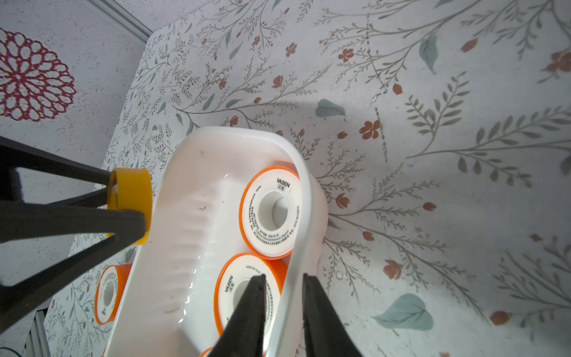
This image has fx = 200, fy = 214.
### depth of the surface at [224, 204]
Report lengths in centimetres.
23.6 centimetres

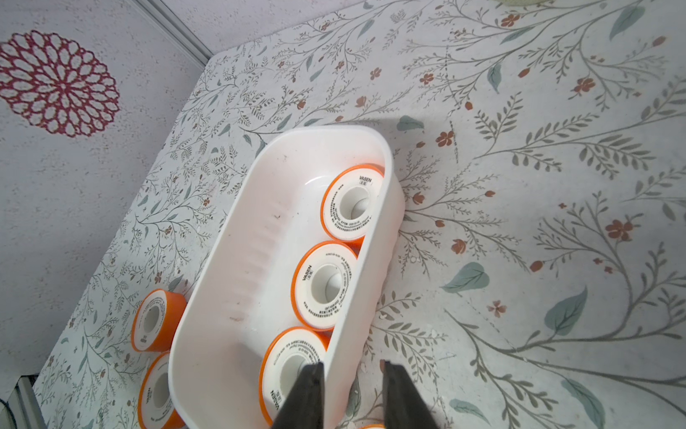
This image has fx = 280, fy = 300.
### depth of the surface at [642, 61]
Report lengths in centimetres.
20.6 centimetres

